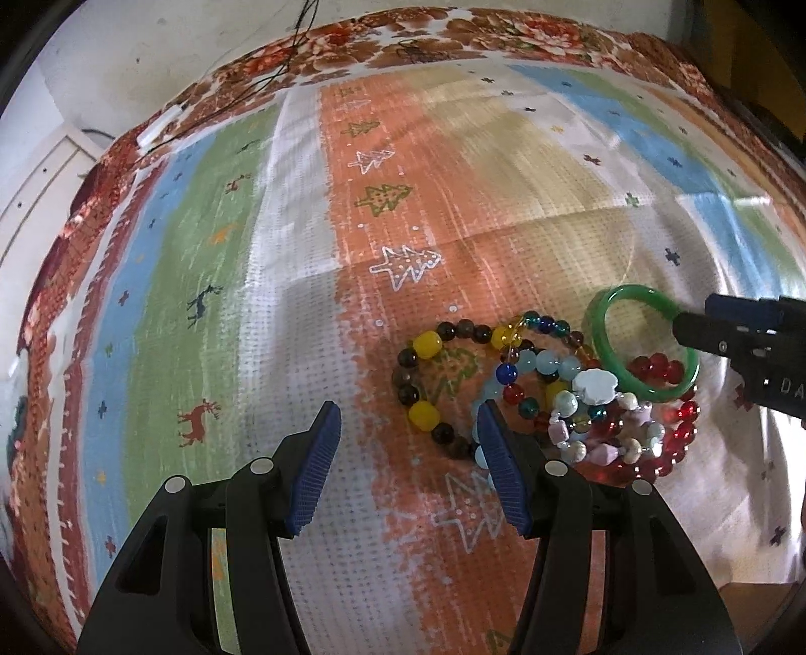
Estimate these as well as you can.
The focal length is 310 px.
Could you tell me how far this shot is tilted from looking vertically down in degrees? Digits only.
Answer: 29
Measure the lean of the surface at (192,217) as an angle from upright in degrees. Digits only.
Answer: 90
